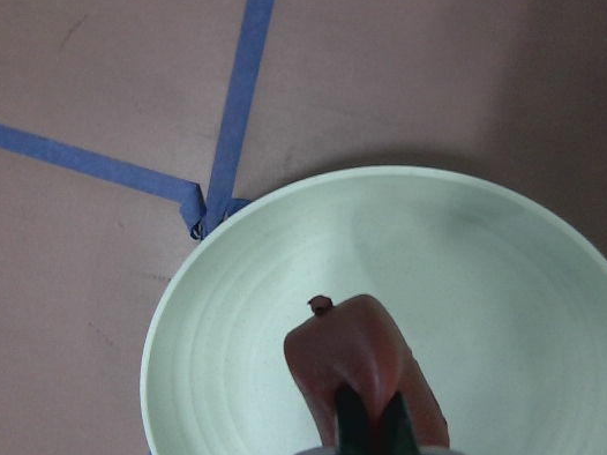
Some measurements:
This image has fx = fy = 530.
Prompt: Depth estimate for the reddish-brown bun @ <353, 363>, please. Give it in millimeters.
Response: 151 mm.

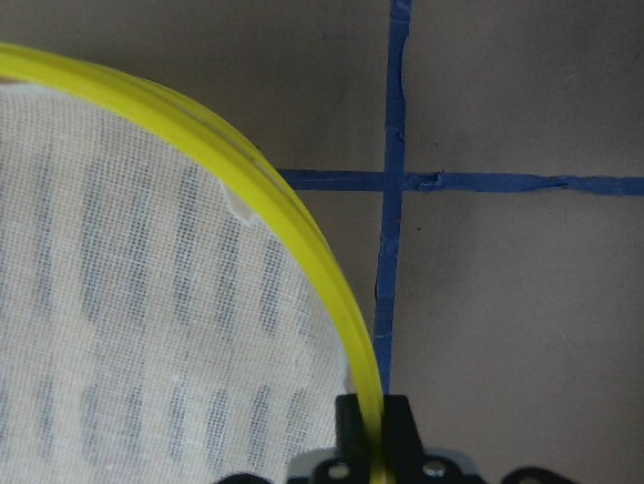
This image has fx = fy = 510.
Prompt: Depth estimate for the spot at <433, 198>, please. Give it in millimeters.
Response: 263 mm.

